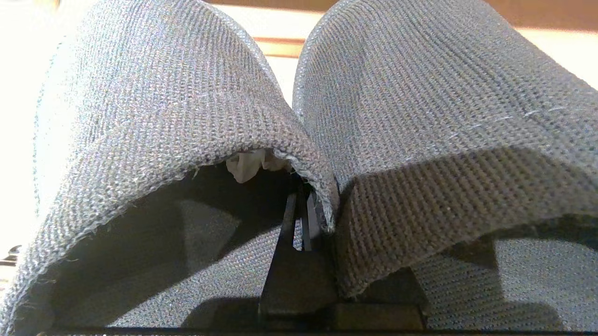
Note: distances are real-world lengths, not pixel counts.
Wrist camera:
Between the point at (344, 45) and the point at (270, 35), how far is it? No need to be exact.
Approximately 57 centimeters.
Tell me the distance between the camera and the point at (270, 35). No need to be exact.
About 64 centimeters.
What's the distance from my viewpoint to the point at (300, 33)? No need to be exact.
I'd say 63 centimeters.
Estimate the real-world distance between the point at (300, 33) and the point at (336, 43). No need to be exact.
roughly 56 centimeters
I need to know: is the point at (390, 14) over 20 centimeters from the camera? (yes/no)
no
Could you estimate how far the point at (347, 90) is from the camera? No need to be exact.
11 centimeters.
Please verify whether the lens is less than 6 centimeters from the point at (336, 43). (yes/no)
no
